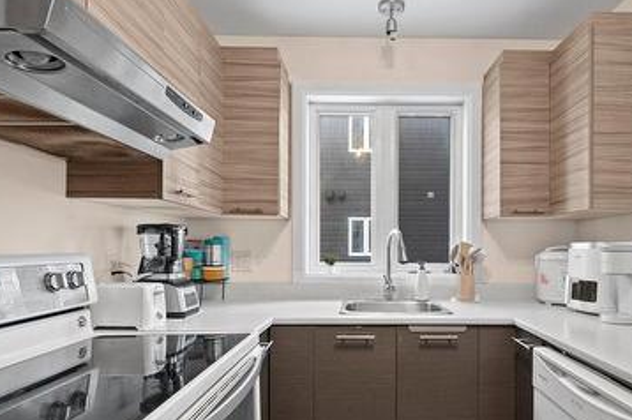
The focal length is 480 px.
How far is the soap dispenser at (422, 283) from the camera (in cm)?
257.0
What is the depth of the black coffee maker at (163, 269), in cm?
197.1
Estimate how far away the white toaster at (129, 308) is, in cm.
160.2
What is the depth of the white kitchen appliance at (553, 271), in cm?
243.6
